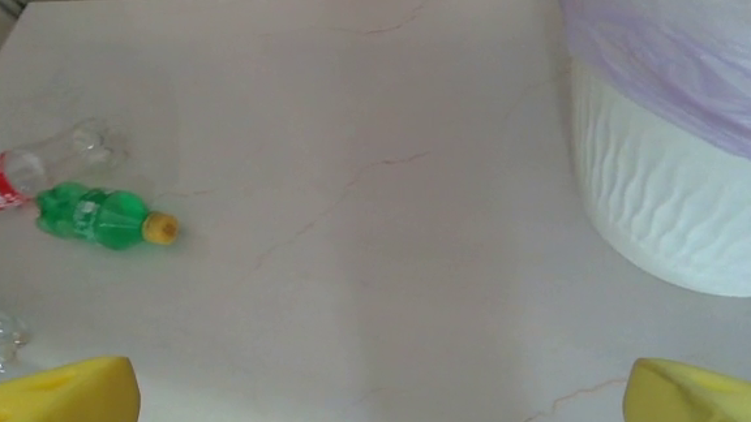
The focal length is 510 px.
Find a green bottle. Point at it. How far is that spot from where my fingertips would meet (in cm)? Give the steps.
Where the fingertips would meet: pixel (381, 383), depth ≈ 9.4 cm
Green bottle: pixel (117, 220), depth ≈ 49.9 cm
Ahead = object depth − fingertip depth = 49.9 − 9.4 = 40.5 cm
Right of the fingertips ≈ -25.2 cm
Down from the fingertips ≈ -1.4 cm
Distance = √(ahead² + right² + down²) = √(40.5² + (-25.2)² + (-1.4)²) = 47.7 cm
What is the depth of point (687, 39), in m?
0.17
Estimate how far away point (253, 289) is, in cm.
48.4
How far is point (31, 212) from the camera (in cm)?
60.7
